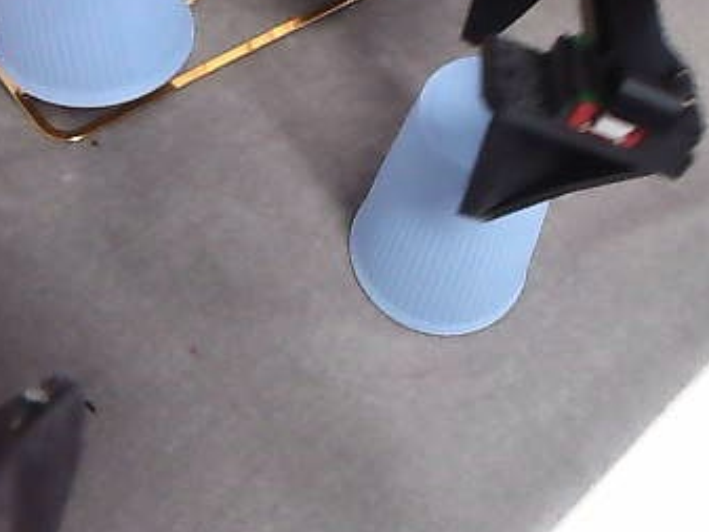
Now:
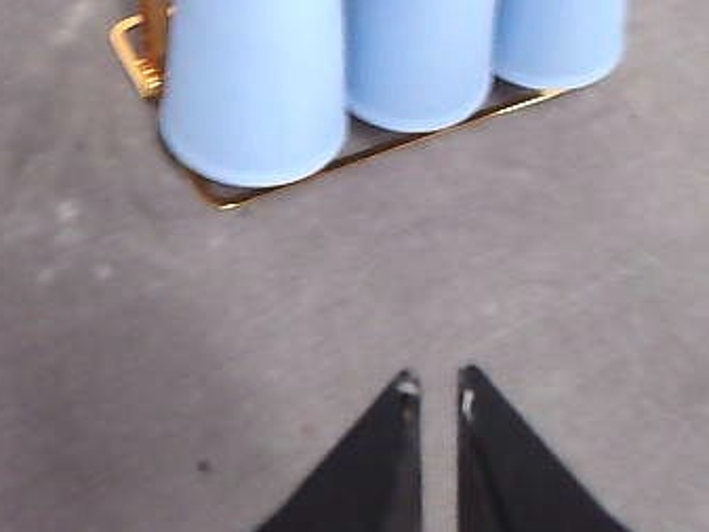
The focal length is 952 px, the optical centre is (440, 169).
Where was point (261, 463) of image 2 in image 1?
[152, 390]
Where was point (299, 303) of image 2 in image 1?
[168, 226]
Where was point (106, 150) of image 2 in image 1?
out of view
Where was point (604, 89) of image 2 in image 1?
out of view
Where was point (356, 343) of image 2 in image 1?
[233, 256]
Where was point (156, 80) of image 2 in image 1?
out of view
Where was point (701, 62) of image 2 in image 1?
out of view
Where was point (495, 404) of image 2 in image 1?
on the gripper
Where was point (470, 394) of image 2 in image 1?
on the gripper
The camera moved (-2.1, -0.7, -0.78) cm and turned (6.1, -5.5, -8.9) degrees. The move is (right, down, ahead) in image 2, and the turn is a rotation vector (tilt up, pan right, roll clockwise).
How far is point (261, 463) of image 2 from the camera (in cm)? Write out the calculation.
In image 1: (152, 390)
Lens distortion: small
Without the rotation = (152, 390) rotated by (-6.1, 5.5, 8.9) degrees = (204, 451)
Disparity in x = 204 - 261 = -57 px
Pixels from centre = 204 - 440 = -236 px
Depth = (focal length * move right - pixels from centre * move ahead) / disparity = (952 * (-2.1) - (-236) * (-0.78)) / (-57) = (-1999.2 - 184.08) / (-57) = -2183.28 / (-57) = 38.3 cm
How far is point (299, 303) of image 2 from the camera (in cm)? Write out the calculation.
In image 1: (168, 226)
Lens distortion: small
Without the rotation = (168, 226) rotated by (-6.1, 5.5, 8.9) degrees = (249, 290)
Disparity in x = 249 - 299 = -50 px
Pixels from centre = 249 - 440 = -191 px
Depth = (focal length * move right - pixels from centre * move ahead) / disparity = (952 * (-2.1) - (-191) * (-0.78)) / (-50) = (-1999.2 - 148.98) / (-50) = -2148.18 / (-50) = 43.0 cm
